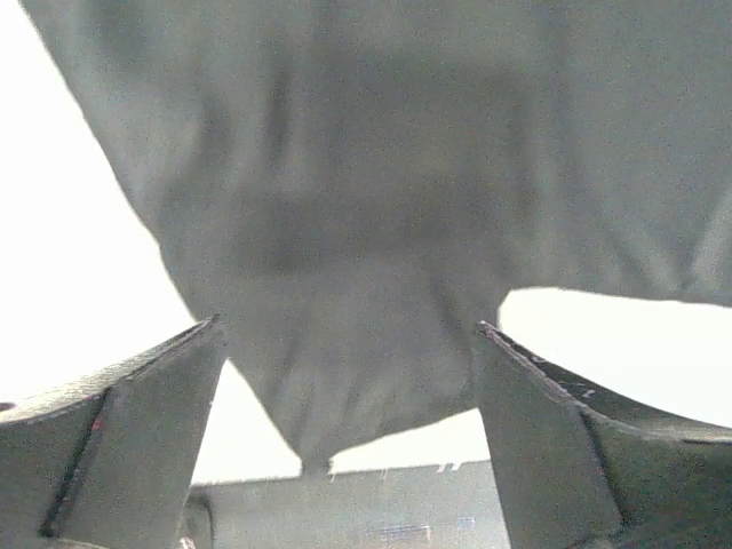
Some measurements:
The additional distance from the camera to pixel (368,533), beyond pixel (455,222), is 0.101m.
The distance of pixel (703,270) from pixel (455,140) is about 0.186m.
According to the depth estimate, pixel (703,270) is 0.266m from the camera.
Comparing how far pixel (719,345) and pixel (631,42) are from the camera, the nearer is pixel (631,42).
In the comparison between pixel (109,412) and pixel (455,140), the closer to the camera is pixel (109,412).
